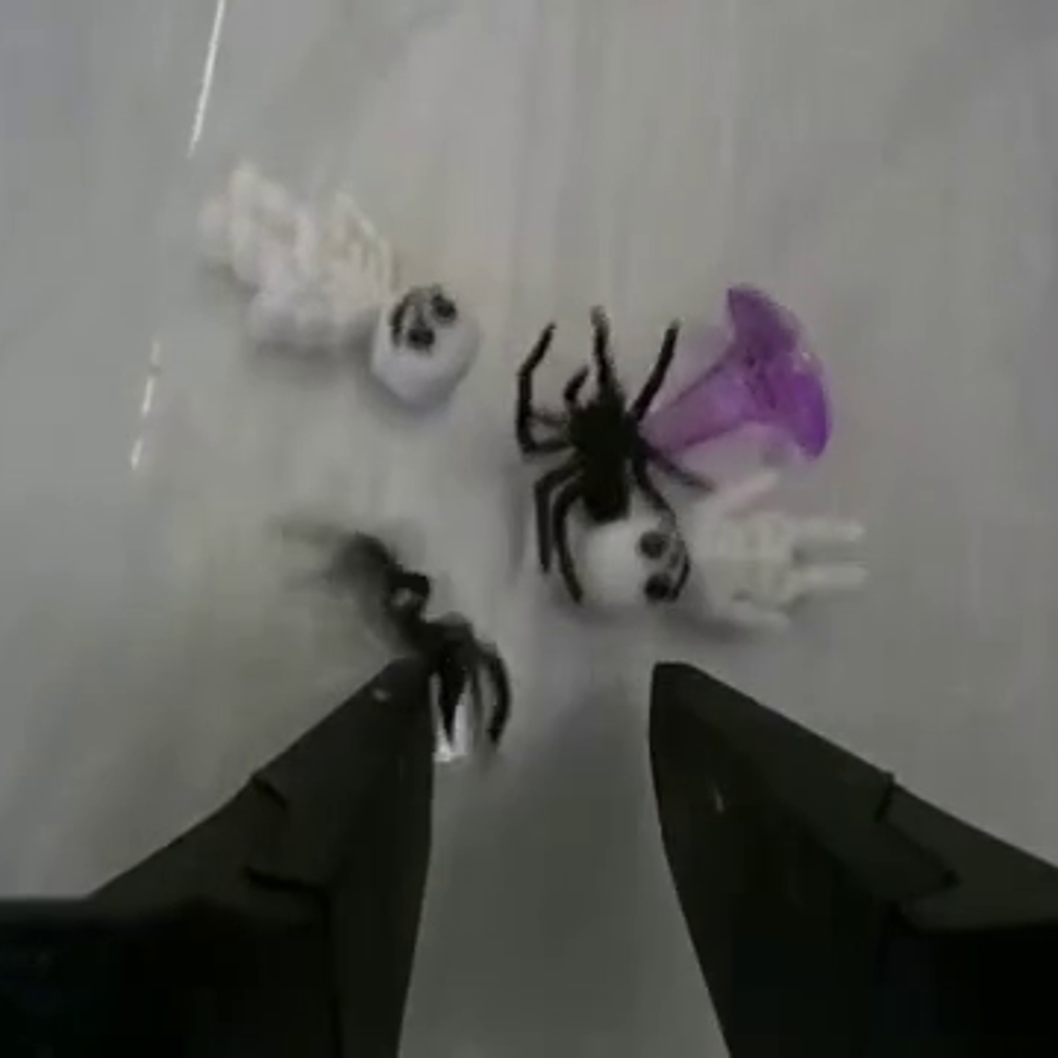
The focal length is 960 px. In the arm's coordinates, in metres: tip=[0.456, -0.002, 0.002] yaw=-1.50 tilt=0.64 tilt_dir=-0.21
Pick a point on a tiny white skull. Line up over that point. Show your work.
Tiny white skull: pixel (424, 336)
Where the gripper would land: (537, 707)
Gap right in the image: about -0.015 m
Gap up in the image: about 0.042 m
Image right, in the arm's axes = (cos(yaw), sin(yaw)) = (cos(-1.50), sin(-1.50)) = (0.071, -0.997)
Image up, in the arm's axes = (-sin(yaw), cos(yaw)) = (0.997, 0.071)
Move = gap right * image right + gap up * image up = -0.015 * (0.071, -0.997) + 0.042 * (0.997, 0.071) = (0.041, 0.018) m
Goal = tip + move = (0.456, -0.002) + (0.041, 0.018) = (0.497, 0.016) m
Length of the move = sqrt(0.041^2 + 0.018^2) = 0.045 m
Lined up already (within 0.02 m)? 0.045 >= 0.02, so no
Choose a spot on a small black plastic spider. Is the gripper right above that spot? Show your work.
Small black plastic spider: pixel (427, 636)
Where the gripper would land: (537, 707)
Gap right in the image: about -0.013 m
Gap up in the image: about 0.008 m
Image right, in the arm's axes = (cos(yaw), sin(yaw)) = (cos(-1.50), sin(-1.50)) = (0.071, -0.997)
Image up, in the arm's axes = (-sin(yaw), cos(yaw)) = (0.997, 0.071)
Move = gap right * image right + gap up * image up = -0.013 * (0.071, -0.997) + 0.008 * (0.997, 0.071) = (0.007, 0.014) m
Goal = tip + move = (0.456, -0.002) + (0.007, 0.014) = (0.463, 0.012) m
Length of the move = sqrt(0.007^2 + 0.014^2) = 0.016 m
Lined up (within 0.02 m)? 0.016 < 0.02, so yes
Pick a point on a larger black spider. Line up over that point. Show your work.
Larger black spider: pixel (595, 456)
Where the gripper would land: (537, 707)
Gap right in the image: about 0.006 m
Gap up in the image: about 0.030 m
Image right, in the arm's axes = (cos(yaw), sin(yaw)) = (cos(-1.50), sin(-1.50)) = (0.071, -0.997)
Image up, in the arm's axes = (-sin(yaw), cos(yaw)) = (0.997, 0.071)
Move = gap right * image right + gap up * image up = 0.006 * (0.071, -0.997) + 0.030 * (0.997, 0.071) = (0.030, -0.004) m
Goal = tip + move = (0.456, -0.002) + (0.030, -0.004) = (0.486, -0.006) m
Length of the move = sqrt(0.030^2 + (-0.004)^2) = 0.030 m
Lined up already (within 0.02 m)? 0.030 >= 0.02, so no
